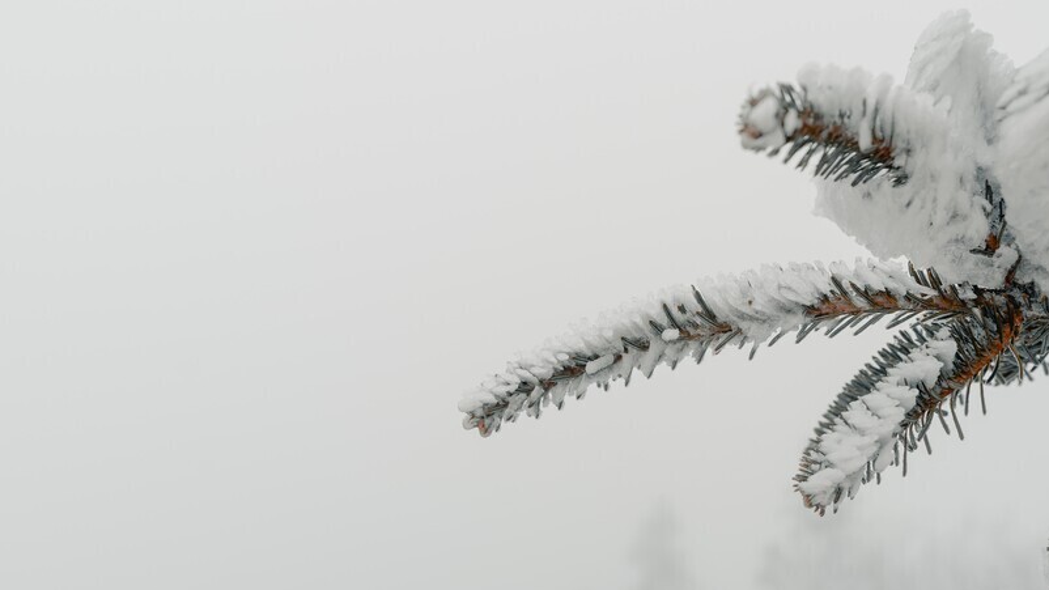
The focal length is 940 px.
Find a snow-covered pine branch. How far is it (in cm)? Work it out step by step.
Location: (704, 330)
Edges: (462, 398), (964, 289)
Span in pixels = √((964 - 462)² + (398 - 289)²) = 514 px
Actual span ≈ 17.0 cm
Distance = focal length · actual span / span in pixels = 940 · 17.0 / 514 = 31.1 cm
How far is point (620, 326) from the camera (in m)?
0.313
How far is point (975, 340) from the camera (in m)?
0.301
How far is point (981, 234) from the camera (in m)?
0.278
